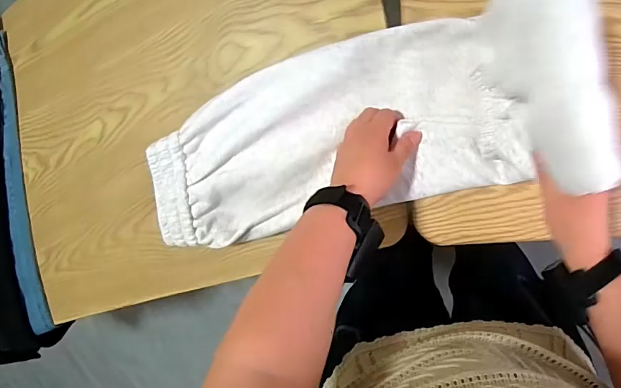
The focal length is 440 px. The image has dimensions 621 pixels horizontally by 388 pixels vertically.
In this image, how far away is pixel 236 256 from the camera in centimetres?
58.8

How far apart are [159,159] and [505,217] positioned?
1.397ft

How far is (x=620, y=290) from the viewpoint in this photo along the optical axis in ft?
0.988

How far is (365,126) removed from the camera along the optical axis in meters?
0.471

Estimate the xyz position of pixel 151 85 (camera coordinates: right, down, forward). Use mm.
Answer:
(-227, -153, 576)

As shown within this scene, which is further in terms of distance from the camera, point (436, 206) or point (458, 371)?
point (436, 206)

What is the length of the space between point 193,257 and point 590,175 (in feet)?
1.680

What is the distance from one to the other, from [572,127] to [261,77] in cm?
34.1

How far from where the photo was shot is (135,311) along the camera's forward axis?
1481 millimetres

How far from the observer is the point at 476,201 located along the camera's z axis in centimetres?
48.6

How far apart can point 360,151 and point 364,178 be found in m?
0.036

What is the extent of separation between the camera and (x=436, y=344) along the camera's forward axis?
0.353m

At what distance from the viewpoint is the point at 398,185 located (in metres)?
0.483

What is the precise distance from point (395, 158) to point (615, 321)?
0.874 ft

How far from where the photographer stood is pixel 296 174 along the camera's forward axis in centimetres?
52.1

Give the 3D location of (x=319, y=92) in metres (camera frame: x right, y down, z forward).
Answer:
(0.006, -0.115, 0.496)

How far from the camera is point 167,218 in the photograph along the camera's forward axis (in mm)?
542

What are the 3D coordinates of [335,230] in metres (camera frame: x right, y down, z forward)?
(0.021, 0.031, 0.378)

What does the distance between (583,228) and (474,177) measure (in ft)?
0.522
